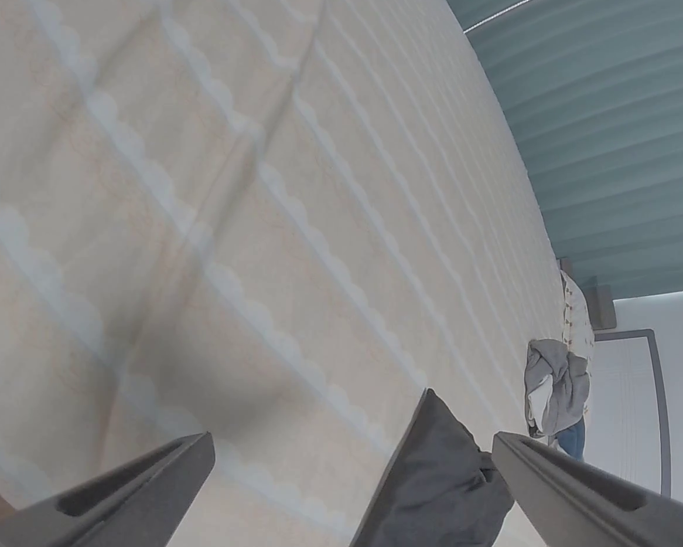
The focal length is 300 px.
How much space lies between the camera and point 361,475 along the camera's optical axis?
21.4 centimetres

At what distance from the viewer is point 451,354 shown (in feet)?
1.14

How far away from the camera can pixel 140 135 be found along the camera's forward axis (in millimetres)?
147

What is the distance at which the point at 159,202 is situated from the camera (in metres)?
0.15

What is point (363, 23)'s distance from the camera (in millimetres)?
352

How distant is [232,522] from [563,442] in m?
0.96

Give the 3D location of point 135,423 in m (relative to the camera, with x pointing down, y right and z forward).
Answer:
(0.071, -0.102, 0.122)

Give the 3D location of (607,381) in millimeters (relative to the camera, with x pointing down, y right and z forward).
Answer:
(502, 1285, 1106)

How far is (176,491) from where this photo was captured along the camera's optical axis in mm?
66

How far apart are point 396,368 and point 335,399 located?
0.08 m

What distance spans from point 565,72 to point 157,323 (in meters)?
1.67

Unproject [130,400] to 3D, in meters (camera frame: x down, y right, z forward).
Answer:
(0.060, -0.103, 0.123)

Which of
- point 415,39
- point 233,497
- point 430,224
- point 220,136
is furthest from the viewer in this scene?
point 415,39

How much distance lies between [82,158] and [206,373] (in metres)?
0.13

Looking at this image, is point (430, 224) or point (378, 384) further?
point (430, 224)

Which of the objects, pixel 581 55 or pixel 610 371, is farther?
pixel 610 371

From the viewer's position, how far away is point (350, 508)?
199 mm

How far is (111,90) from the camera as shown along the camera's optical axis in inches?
5.31

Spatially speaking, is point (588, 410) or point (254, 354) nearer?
point (254, 354)

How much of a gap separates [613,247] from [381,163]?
1792 mm

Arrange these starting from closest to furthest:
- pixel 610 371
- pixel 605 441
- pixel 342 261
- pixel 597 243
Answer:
pixel 342 261, pixel 605 441, pixel 610 371, pixel 597 243

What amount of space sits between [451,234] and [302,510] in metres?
0.36

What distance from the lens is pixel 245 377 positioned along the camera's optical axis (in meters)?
0.17
